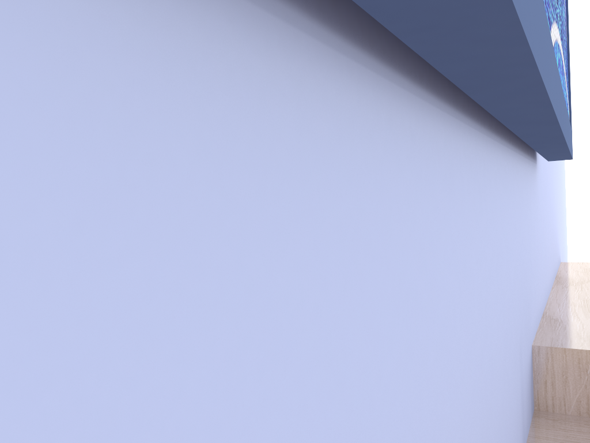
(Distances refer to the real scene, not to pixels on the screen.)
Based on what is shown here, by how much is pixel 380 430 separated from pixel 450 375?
0.50ft

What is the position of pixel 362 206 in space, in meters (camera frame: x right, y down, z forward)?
(0.03, -0.01, 0.25)

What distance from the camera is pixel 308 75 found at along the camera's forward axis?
202mm

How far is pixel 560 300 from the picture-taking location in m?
1.33

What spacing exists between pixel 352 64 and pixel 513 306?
1.96 ft

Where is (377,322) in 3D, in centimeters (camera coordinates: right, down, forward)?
(4, 5, 26)

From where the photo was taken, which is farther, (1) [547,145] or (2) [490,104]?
(1) [547,145]

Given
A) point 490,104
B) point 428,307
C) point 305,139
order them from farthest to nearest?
point 490,104 → point 428,307 → point 305,139

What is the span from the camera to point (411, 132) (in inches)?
12.6

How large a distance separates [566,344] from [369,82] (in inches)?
34.7

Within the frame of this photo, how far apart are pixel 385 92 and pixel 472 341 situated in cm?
29

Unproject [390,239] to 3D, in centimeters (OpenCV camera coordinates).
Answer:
(5, 1, 28)

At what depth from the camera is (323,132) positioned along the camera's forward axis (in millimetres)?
212

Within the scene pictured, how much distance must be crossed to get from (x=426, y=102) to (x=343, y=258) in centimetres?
18

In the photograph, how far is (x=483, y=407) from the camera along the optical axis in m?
0.51

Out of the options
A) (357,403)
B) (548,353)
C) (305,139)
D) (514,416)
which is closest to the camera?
(305,139)

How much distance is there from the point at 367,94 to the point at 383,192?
52mm

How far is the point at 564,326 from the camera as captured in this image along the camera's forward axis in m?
1.07

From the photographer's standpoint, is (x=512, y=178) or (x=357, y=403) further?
(x=512, y=178)

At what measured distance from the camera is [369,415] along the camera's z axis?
25 cm

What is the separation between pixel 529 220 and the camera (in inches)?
38.5

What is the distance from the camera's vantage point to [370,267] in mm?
253

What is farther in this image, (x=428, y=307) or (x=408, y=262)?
(x=428, y=307)
